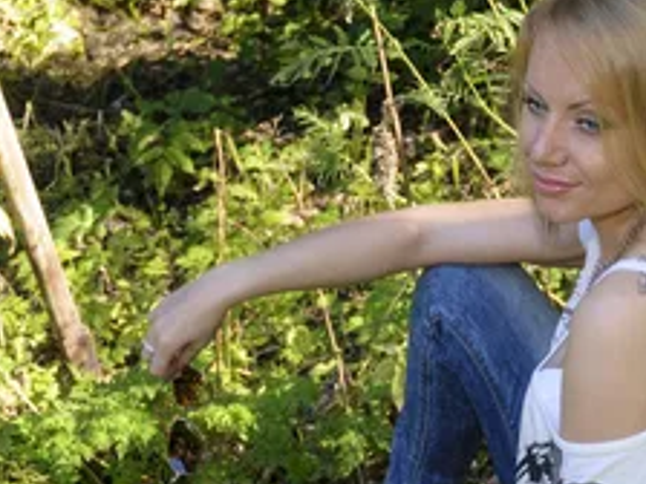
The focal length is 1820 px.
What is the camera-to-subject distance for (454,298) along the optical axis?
284 cm

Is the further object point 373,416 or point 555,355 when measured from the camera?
point 373,416

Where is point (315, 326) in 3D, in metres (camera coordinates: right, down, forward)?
(-0.02, 0.20, 4.19)

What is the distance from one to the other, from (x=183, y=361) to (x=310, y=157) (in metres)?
1.21

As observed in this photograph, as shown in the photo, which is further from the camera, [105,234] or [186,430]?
[105,234]

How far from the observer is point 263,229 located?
4413 millimetres

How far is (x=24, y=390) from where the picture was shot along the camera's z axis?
12.9 ft

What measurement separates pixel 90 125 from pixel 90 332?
151cm

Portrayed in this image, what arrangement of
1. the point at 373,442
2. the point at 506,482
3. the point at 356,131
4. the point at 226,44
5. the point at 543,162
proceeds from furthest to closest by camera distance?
the point at 226,44 > the point at 356,131 > the point at 373,442 > the point at 506,482 > the point at 543,162

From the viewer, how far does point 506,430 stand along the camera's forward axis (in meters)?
2.81

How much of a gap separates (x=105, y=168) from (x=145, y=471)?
5.42 feet

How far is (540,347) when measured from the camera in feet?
9.21

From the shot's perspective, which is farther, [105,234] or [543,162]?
[105,234]

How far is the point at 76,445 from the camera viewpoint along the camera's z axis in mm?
3489

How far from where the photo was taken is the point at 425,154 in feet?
15.8

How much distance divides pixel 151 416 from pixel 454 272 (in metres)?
1.00

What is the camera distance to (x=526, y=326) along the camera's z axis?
9.24 ft

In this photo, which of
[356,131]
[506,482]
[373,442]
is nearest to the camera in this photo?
[506,482]

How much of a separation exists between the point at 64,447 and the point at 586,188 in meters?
1.47

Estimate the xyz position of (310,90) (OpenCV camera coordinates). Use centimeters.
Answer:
(-4, -45, 544)

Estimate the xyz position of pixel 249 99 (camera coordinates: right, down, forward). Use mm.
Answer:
(-218, -425, 5500)

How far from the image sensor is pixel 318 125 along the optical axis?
3.85 meters

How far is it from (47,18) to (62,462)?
265cm
